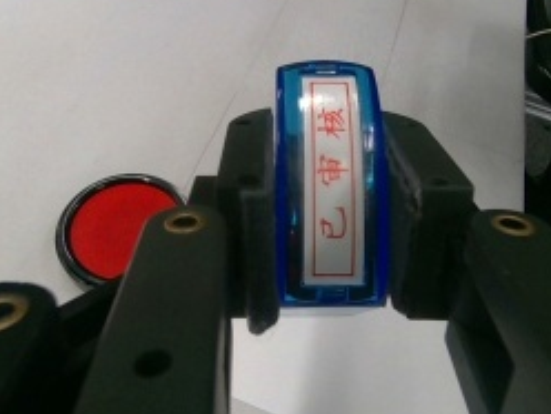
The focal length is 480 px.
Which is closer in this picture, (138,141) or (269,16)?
(138,141)

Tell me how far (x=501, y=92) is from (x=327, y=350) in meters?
0.24

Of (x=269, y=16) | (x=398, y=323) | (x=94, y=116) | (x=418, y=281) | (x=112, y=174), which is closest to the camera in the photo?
(x=418, y=281)

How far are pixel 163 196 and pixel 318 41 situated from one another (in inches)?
7.27

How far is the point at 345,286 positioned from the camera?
0.10 m

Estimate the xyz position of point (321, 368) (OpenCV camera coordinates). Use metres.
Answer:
(0.022, 0.077, 0.231)

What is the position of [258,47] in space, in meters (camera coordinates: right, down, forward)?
(-0.012, -0.116, 0.349)

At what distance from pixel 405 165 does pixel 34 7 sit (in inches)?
13.52

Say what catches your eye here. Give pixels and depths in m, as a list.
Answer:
- blue stamp (332, 188): 0.101 m

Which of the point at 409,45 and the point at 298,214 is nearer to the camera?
the point at 298,214

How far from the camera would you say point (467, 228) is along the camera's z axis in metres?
0.09

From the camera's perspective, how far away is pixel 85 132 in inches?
11.37

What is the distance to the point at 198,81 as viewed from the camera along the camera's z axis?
12.73 inches

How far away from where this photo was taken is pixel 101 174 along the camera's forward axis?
27.4cm

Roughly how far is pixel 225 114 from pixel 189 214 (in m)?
0.23

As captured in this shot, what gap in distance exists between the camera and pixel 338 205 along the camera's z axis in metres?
0.10

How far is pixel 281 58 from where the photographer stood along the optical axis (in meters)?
0.34

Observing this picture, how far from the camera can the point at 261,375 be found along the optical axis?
0.23m
